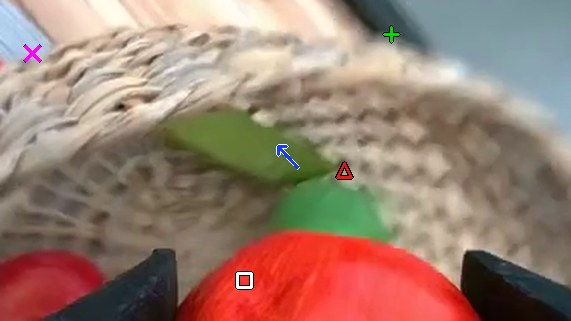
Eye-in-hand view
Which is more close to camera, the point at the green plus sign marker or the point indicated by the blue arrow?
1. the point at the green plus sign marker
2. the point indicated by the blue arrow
2
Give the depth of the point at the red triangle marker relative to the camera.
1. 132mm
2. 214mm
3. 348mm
3
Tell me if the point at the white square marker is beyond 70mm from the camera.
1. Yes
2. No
1
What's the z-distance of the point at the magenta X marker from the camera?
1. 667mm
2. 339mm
2
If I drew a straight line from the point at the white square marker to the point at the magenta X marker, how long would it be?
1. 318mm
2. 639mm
1
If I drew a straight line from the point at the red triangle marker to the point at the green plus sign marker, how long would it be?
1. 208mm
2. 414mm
1
